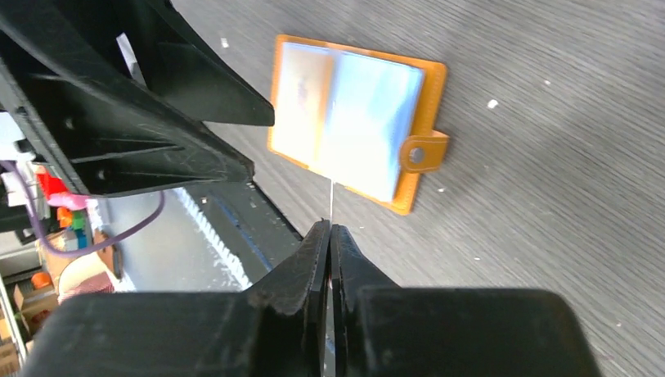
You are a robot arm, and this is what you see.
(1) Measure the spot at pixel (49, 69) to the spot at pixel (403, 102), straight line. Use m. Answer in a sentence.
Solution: The 3D distance between the spot at pixel (49, 69) and the spot at pixel (403, 102) comes to 0.181m.
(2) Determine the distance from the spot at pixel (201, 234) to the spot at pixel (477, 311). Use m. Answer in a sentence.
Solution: The real-world distance between the spot at pixel (201, 234) and the spot at pixel (477, 311) is approximately 0.481m.
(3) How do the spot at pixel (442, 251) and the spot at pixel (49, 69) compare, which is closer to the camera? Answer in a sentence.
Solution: Of the spot at pixel (49, 69) and the spot at pixel (442, 251), the one nearer the lens is the spot at pixel (49, 69).
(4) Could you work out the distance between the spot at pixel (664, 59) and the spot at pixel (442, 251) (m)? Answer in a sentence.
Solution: The segment joining the spot at pixel (664, 59) and the spot at pixel (442, 251) has a length of 0.151m.
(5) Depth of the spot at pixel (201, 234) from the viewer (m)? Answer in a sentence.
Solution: The camera sees the spot at pixel (201, 234) at a depth of 0.472m.
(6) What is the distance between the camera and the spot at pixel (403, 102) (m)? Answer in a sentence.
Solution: The spot at pixel (403, 102) lies at roughly 0.229m from the camera.
